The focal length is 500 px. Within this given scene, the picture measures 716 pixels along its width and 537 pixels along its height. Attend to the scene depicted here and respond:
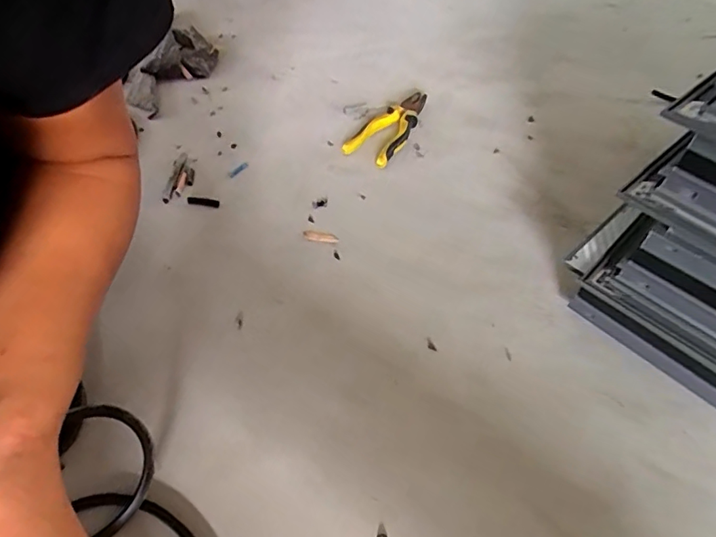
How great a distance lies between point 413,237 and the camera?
62.2 cm

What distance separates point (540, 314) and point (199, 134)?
523 millimetres

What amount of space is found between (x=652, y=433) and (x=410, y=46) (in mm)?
727

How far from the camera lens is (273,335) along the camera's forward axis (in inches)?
20.45

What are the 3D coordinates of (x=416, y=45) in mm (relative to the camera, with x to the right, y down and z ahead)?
(104, -402, 911)

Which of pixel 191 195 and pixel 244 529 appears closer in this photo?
pixel 244 529

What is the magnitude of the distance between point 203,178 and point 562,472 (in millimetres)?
529

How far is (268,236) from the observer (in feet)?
2.01

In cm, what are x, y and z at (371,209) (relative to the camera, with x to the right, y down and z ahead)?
(1.7, -7.7, 65.3)

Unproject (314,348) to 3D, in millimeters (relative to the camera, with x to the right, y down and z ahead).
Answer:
(-45, 82, 514)

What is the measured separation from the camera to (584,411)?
0.48 meters

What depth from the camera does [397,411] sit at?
1.544ft

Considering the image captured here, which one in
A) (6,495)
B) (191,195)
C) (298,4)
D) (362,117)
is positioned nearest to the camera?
(6,495)

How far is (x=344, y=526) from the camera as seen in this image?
15.97 inches

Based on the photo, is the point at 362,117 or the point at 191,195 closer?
the point at 191,195

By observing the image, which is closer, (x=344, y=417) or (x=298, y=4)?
(x=344, y=417)

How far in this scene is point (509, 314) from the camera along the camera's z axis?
54.8cm

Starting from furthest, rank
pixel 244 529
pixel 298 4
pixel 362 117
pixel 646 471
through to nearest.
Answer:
pixel 298 4, pixel 362 117, pixel 646 471, pixel 244 529

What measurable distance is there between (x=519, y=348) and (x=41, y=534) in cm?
43.4

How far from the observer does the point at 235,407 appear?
463 mm

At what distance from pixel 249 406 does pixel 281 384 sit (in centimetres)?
3.7

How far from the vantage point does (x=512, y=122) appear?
785mm

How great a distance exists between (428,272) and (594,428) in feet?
0.76
